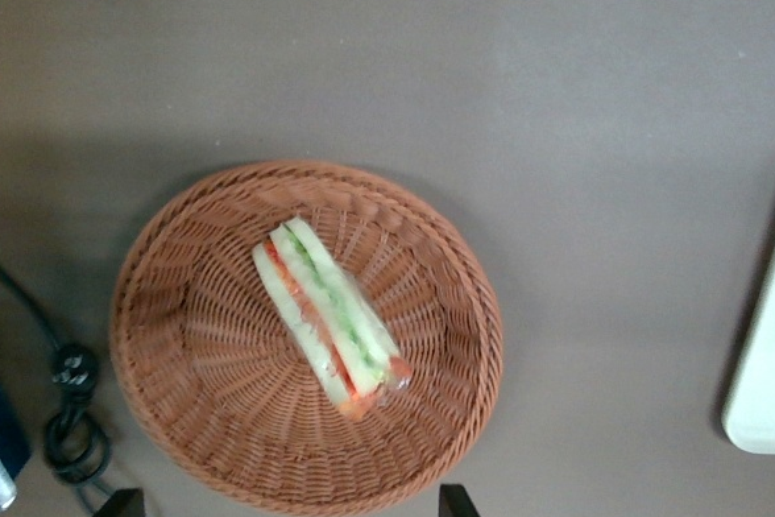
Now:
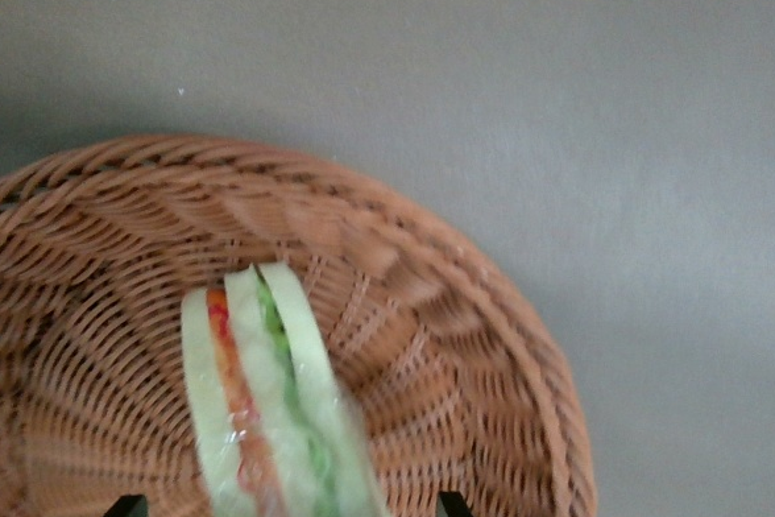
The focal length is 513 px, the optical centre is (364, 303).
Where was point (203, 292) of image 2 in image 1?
[261, 244]
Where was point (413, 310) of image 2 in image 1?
[375, 223]
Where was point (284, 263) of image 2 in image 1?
[297, 217]
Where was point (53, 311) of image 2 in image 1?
[188, 280]
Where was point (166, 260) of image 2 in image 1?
[237, 235]
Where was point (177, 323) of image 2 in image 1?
[252, 266]
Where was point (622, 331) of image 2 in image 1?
[502, 199]
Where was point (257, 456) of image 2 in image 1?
[307, 307]
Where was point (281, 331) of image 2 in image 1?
[304, 251]
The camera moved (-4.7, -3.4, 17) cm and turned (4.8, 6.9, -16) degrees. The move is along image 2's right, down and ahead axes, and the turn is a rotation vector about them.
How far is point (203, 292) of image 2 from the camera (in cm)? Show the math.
Match in image 1: (261, 244)
Lens distortion: small
Without the rotation = (261, 244) rotated by (-4.8, -6.9, 16) degrees = (212, 250)
Parallax in y = 250 - 292 = -42 px
Pixels from centre = 250 - 303 = -53 px
Depth = (focal length · move down - pixels from centre · move ahead) / parallax = (513 · (-3.4) - (-53) · 17) / (-42) = (-1744.2 - (-901)) / (-42) = -843.2 / (-42) = 20.1 cm
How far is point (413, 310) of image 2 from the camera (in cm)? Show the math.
Match in image 1: (375, 223)
Lens distortion: small
Without the rotation = (375, 223) rotated by (-4.8, -6.9, 16) degrees = (330, 263)
Parallax in x = 330 - 413 = -83 px
Pixels from centre = 330 - 364 = -34 px
Depth = (focal length · move right - pixels from centre · move ahead) / parallax = (513 · (-4.7) - (-34) · 17) / (-83) = (-2411.1 - (-578)) / (-83) = -1833.1 / (-83) = 22.1 cm
